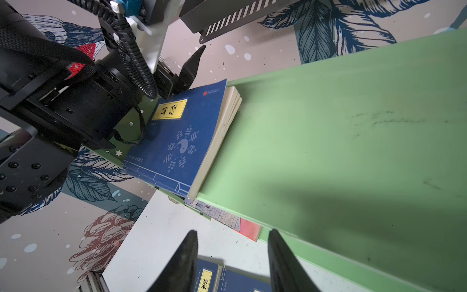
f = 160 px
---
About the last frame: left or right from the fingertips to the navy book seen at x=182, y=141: left
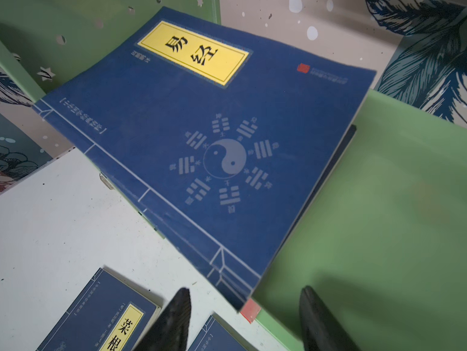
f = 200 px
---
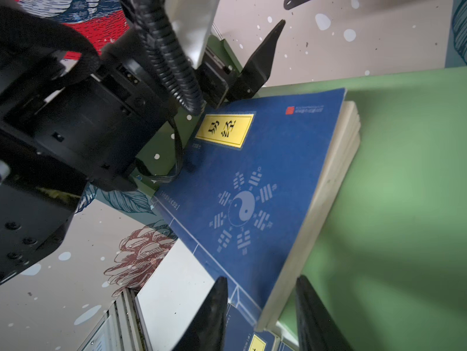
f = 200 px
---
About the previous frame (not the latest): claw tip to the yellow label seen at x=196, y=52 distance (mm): 156
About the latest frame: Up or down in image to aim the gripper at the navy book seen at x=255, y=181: up
